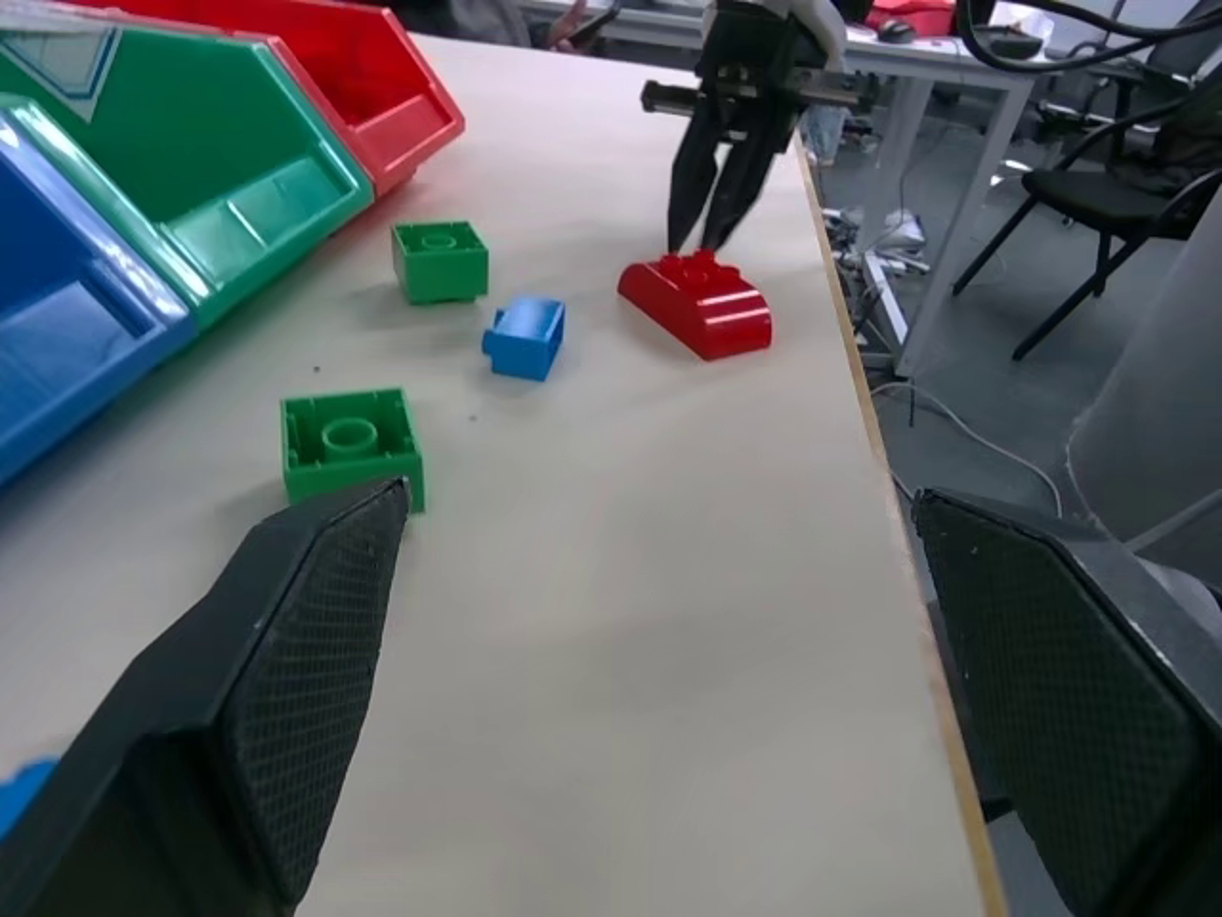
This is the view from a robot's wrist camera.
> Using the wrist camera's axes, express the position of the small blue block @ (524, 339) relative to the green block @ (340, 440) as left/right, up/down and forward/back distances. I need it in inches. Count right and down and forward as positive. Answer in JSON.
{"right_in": 1.6, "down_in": -1.4, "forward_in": 2.3}
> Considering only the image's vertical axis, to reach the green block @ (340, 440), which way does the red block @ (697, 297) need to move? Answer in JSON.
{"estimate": "down"}
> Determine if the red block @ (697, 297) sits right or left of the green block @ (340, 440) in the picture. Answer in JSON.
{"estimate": "right"}
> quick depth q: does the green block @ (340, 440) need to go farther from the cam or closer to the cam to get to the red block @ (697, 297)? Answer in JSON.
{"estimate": "farther"}
